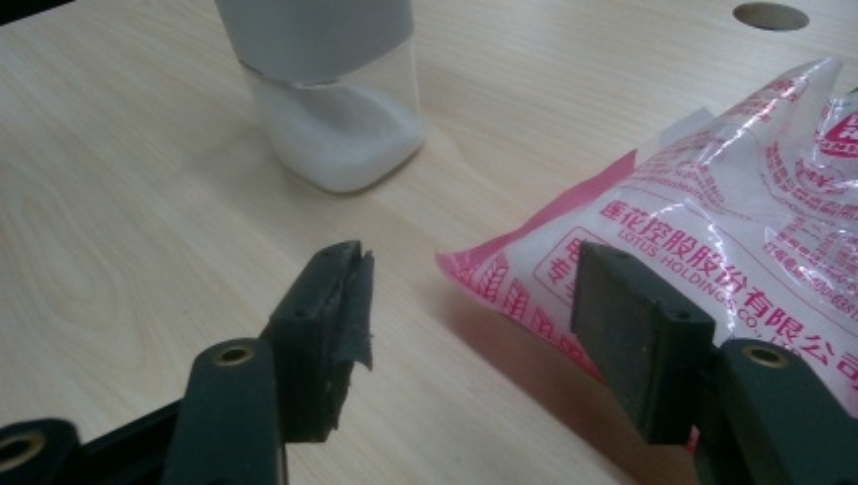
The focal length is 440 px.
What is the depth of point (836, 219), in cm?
13.8
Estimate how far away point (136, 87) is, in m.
0.331
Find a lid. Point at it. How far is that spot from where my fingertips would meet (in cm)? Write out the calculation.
Where the fingertips would meet: at (463, 267), depth ≈ 11.2 cm
Lid: at (302, 41), depth ≈ 16.9 cm
Ahead = object depth - fingertip depth = 16.9 - 11.2 = 5.7 cm
Right of the fingertips ≈ -5.7 cm
Down from the fingertips ≈ -8.4 cm
Distance = √(ahead² + right² + down²) = √(5.7² + (-5.7)² + (-8.4)²) = 11.6 cm
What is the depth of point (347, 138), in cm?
21.7
